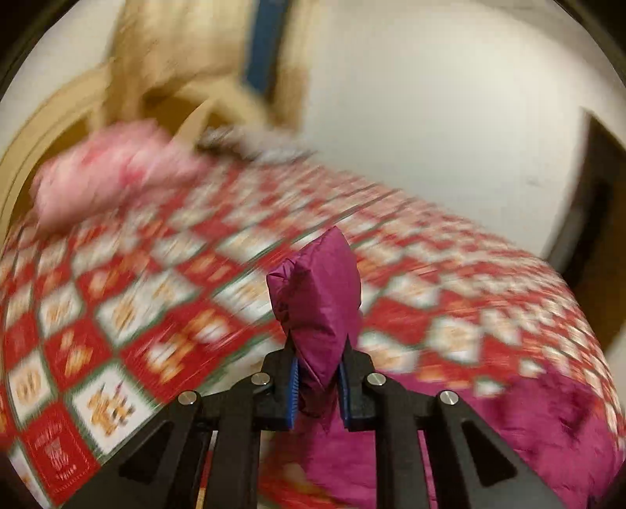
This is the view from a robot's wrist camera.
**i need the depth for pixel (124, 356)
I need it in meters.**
0.190

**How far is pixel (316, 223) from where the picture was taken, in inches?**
22.3

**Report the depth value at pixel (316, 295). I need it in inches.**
3.4

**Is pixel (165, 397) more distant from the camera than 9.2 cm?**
yes

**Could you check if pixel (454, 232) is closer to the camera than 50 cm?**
no

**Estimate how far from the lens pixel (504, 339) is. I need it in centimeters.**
32.7

